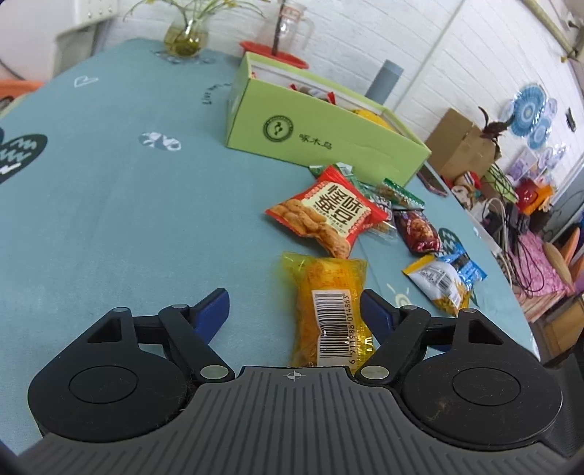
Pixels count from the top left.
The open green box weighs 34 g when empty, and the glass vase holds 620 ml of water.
camera distance: the grey cylinder @ 385,82 less than the red packet @ 324,212? Format: JSON
Answer:
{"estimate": false}
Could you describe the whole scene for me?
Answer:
A blue-grey tabletop holds a scattering of small shiny packets, with a black two-fingered gripper in the foreground around one of them. Towards the back is an open light green box with a few items inside, and a glass vase with stems stands near a white tiled wall. The right side of the background is cluttered with cables, a brown box and colourful objects.
From the camera, how far is the open green box @ 328,124? Answer in mm. Format: JSON
Answer:
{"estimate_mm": 303}
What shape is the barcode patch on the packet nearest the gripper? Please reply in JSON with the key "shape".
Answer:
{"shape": "rectangle"}
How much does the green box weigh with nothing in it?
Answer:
34 g
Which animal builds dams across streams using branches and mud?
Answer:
Beavers build dams across streams with branches and mud.
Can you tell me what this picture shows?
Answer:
A black gripper is poised around a small golden packet on a blue-grey table, with more colourful packets and a green box beyond it.
